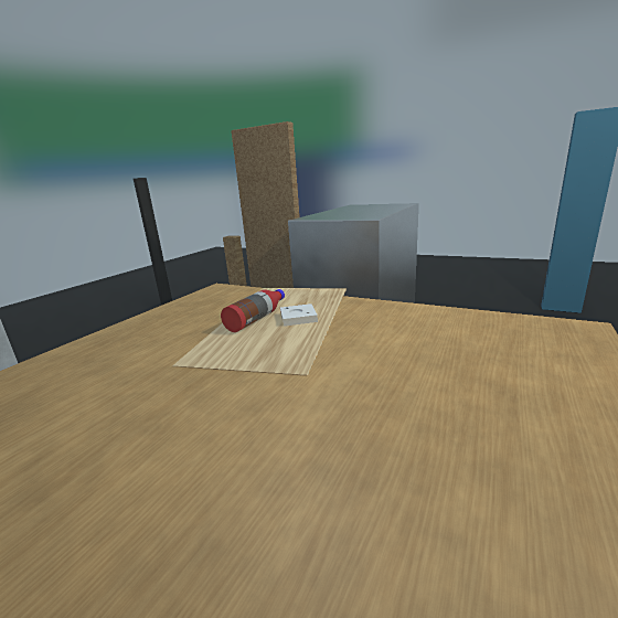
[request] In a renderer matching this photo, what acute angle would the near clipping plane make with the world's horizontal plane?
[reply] ~70°
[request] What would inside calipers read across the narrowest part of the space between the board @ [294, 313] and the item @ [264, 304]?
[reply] ~1.0cm
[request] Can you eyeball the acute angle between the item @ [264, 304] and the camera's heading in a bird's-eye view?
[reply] ~32°
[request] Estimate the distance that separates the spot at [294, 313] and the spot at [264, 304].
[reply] ~7.8cm
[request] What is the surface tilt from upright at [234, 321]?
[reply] ~0°
